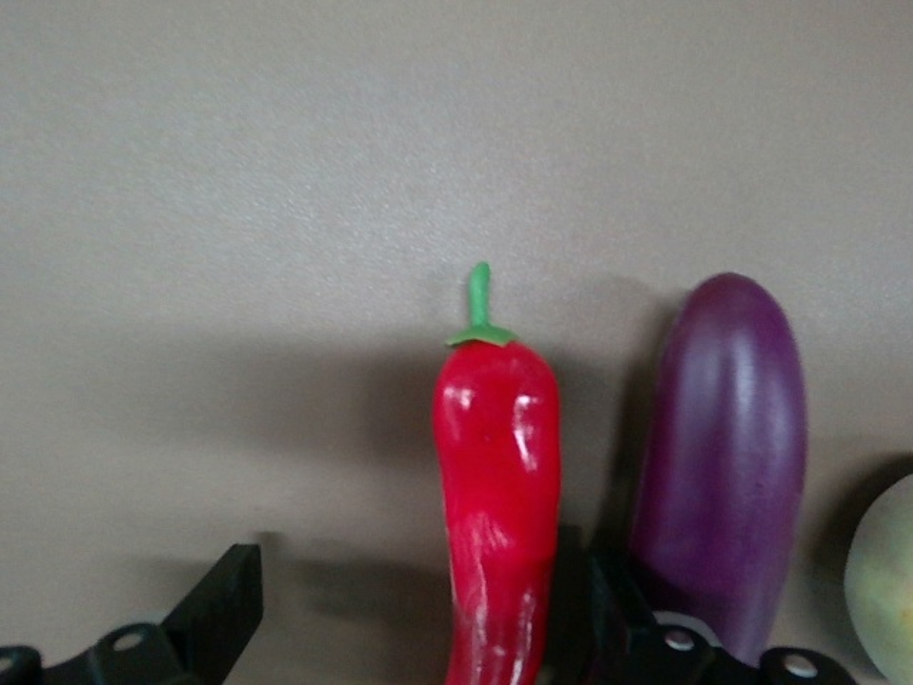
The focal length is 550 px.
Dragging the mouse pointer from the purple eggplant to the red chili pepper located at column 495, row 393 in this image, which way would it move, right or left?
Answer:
left
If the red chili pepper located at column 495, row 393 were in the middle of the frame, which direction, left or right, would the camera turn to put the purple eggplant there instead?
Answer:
right
